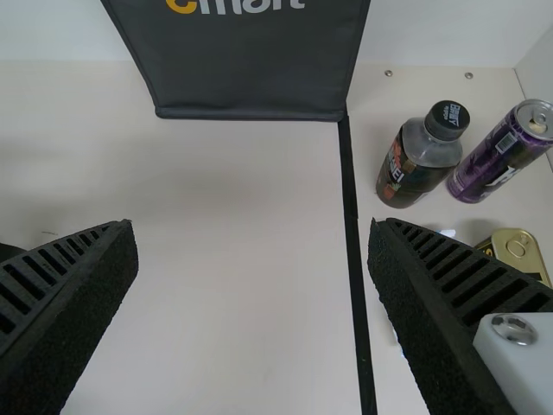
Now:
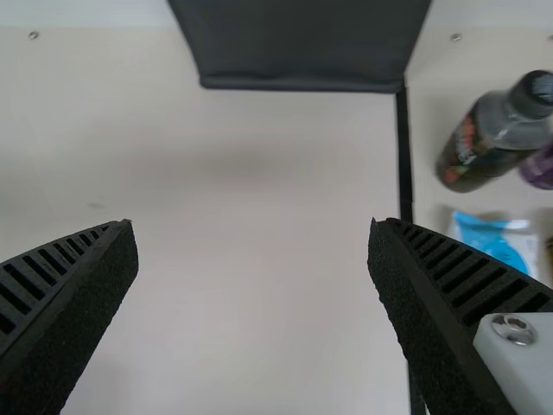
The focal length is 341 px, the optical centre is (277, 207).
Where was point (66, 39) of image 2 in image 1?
[20, 70]
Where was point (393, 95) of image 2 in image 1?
[336, 123]
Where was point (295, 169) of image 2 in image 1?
[248, 192]
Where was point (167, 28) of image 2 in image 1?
[124, 62]
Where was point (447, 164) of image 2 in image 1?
[384, 183]
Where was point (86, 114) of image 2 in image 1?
[41, 143]
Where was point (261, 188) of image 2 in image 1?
[216, 209]
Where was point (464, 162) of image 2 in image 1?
[397, 179]
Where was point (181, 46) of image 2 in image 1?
[138, 78]
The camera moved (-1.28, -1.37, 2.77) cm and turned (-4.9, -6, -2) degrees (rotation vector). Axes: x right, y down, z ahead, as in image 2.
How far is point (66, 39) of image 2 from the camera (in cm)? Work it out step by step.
Same point in image 1: (20, 70)
Lens distortion: small
With the camera's turn undone = (20, 70) rotated by (4.9, 6, 2) degrees = (69, 38)
Shift in x = 69 − 66 = 3 px, too small to triangulate
Estimated depth ≈ 57.1 cm
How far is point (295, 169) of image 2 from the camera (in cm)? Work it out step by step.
Same point in image 1: (248, 192)
Lens distortion: small
With the camera's turn undone = (248, 192) rotated by (4.9, 6, 2) degrees = (285, 162)
Shift in x = 285 − 295 = -10 px
Pixels from centre = 285 − 277 = 8 px
Depth = (focal length × move right − pixels from centre × move ahead) / shift = (341 × (-1.28) − 8 × 2.77) / (-10) = (-436.48 − 22.16) / (-10) = -458.64 / (-10) = 45.9 cm
